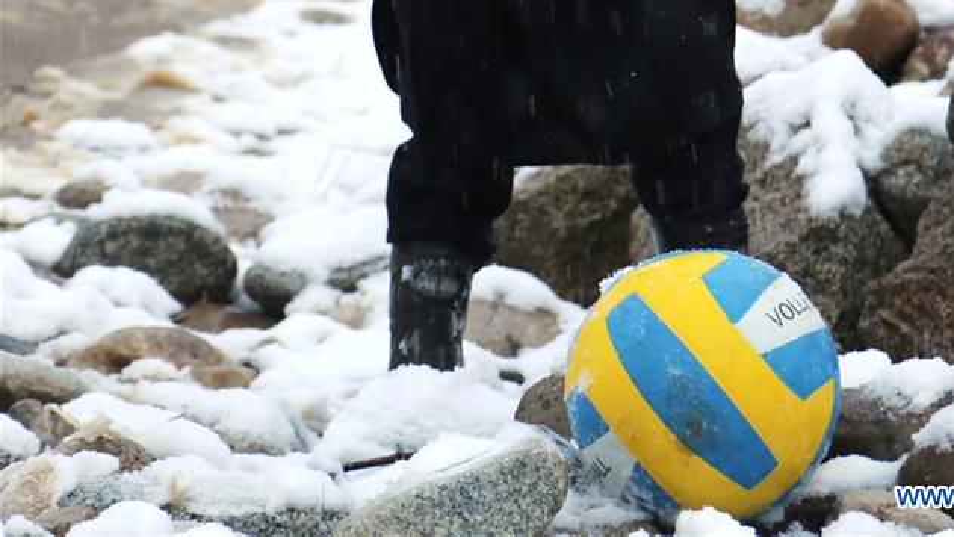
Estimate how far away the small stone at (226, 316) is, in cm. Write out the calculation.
Edge pixels: (179, 316), (275, 321)
Physical span ≈ 18.2 cm
Span in the image = √((275 − 179)² + (321 − 316)²) = 96 px
Focal length ≈ 3770 px
Distance from the camera = focal length × physical span / span in the image = 3770 × 18.2 / 96 = 714.7 cm
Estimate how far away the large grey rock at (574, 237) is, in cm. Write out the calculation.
Edge pixels: (496, 237), (633, 237)
Physical span ≈ 26.9 cm
Span in the image = 633 − 496 = 137 px
Distance from the camera = focal length × physical span / span in the image = 3770 × 26.9 / 137 = 740.2 cm
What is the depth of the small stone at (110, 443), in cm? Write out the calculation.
Edge pixels: (65, 437), (151, 461)
Physical span ≈ 12.0 cm
Span in the image = √((151 − 65)² + (461 − 437)²) = 89 px
Distance from the camera = focal length × physical span / span in the image = 3770 × 12.0 / 89 = 508.3 cm
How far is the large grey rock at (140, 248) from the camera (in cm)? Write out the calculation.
Edge pixels: (72, 236), (236, 276)
Physical span ≈ 32.3 cm
Span in the image = √((236 − 72)² + (276 − 236)²) = 169 px
Distance from the camera = focal length × physical span / span in the image = 3770 × 32.3 / 169 = 720.5 cm
